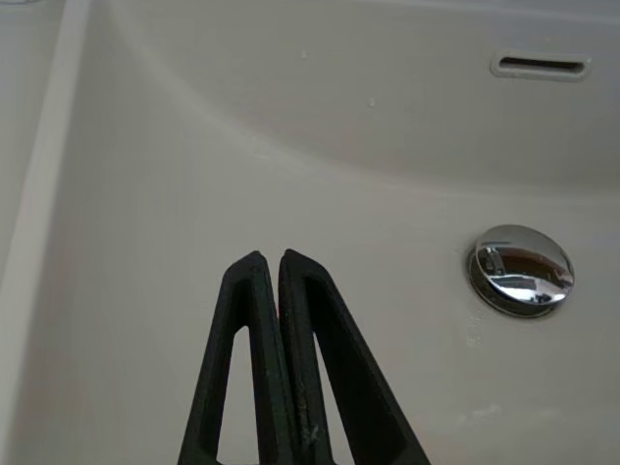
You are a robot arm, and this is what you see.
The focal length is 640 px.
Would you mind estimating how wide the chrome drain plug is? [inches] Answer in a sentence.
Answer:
A grasp on the chrome drain plug requires a jaw opening of about 2.7 inches.
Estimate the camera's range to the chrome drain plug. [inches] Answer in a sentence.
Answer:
The chrome drain plug has a depth from the camera of 16.9 inches.
